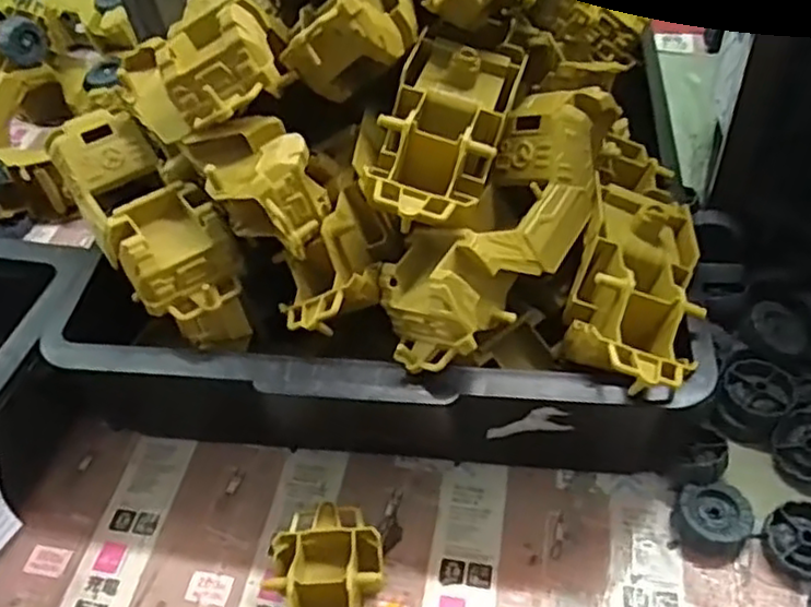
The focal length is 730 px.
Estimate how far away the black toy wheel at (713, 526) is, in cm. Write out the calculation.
Edges: (671, 521), (754, 521)
Real size ≈ 4.5 cm
Size in the image = 754 − 671 = 83 px
Depth = focal length × real size ÷ size in the image = 730 × 4.5 ÷ 83 = 39.6 cm
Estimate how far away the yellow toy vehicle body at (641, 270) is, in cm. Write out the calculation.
Edges: (629, 188), (629, 395)
Real size ≈ 10.3 cm
Size in the image = 395 − 188 = 207 px
Depth = focal length × real size ÷ size in the image = 730 × 10.3 ÷ 207 = 36.3 cm
